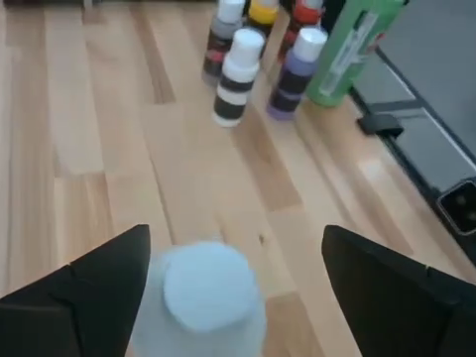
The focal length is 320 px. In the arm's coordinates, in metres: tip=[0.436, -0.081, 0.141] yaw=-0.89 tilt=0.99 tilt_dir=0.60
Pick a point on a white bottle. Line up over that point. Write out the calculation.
White bottle: at (204, 297)
Where the gripper would land: (201, 334)
Error right in the image ≈ -0.014 m
Error up in the image ≈ -0.022 m (measured parallel to the ground, though from here the point appears above the landing spot)
Image right, in the arm's axes = (cos(yaw), sin(yaw)) = (cos(-0.89), sin(-0.89)) = (0.629, -0.777)
Image up, in the arm's axes = (-sin(yaw), cos(yaw)) = (0.777, 0.629)
Move = error right * image right + error up * image up = -0.014 * (0.629, -0.777) + (-0.022) * (0.777, 0.629) = (-0.026, -0.003) m
Target = tip + move = (0.436, -0.081) + (-0.026, -0.003) = (0.410, -0.084) m
Distance to move = sqrt((-0.026)^2 + (-0.003)^2) = 0.026 m
Lined up already (within 0.02 m)? 0.026 >= 0.02, so no
